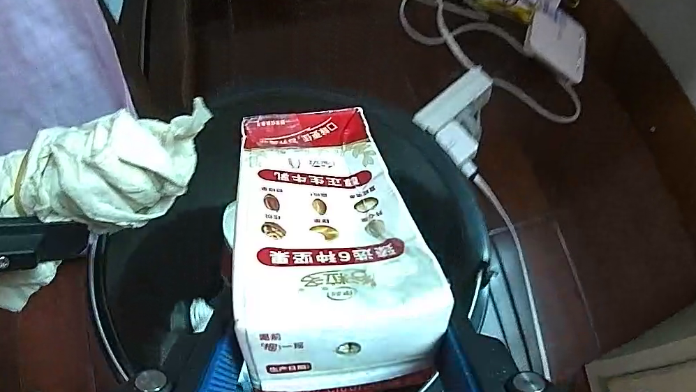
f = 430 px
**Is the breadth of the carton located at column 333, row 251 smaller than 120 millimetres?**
Yes.

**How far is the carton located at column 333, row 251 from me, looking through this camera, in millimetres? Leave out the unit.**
110

